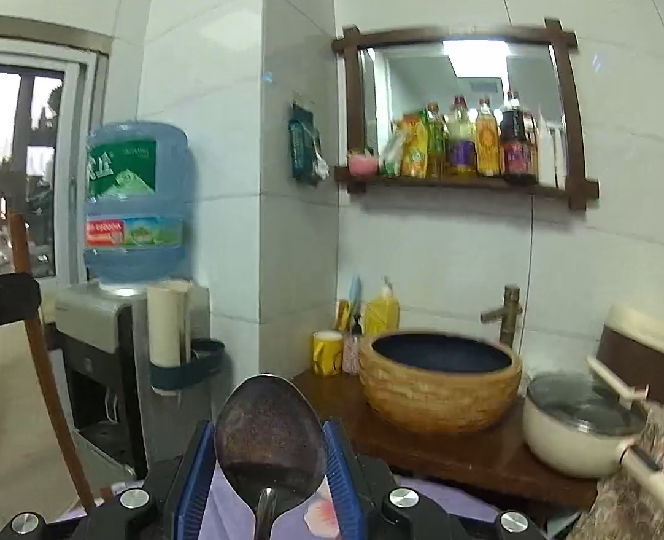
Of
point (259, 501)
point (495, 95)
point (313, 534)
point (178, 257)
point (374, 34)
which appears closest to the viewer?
point (259, 501)

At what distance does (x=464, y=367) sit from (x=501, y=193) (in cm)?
48.8

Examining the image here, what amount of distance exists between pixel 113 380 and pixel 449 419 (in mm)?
717

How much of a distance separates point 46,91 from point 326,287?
1.07m

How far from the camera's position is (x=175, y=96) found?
3.083 feet

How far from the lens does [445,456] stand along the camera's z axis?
0.63 metres

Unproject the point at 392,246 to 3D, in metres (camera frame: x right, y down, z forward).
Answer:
(0.183, -0.073, 1.132)

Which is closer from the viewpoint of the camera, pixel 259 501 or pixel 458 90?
pixel 259 501

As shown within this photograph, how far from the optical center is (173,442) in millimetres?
819

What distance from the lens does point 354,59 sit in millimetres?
1098

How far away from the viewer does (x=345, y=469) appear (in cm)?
8.9

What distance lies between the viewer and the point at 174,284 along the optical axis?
2.434ft

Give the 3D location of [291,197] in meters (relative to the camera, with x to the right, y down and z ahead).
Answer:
(-0.099, -0.187, 0.955)

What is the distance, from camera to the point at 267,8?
0.82 metres

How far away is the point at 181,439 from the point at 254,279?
46.2cm

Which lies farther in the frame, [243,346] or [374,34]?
[374,34]

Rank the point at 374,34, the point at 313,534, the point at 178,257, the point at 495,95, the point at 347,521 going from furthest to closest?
1. the point at 374,34
2. the point at 495,95
3. the point at 178,257
4. the point at 313,534
5. the point at 347,521

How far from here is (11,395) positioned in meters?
0.67

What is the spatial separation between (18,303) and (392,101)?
1.18 m

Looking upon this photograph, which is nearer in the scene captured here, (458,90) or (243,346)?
(243,346)

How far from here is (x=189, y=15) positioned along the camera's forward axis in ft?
2.97

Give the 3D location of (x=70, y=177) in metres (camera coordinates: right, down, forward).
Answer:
(-0.723, -0.300, 0.871)

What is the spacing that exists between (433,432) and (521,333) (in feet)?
1.52
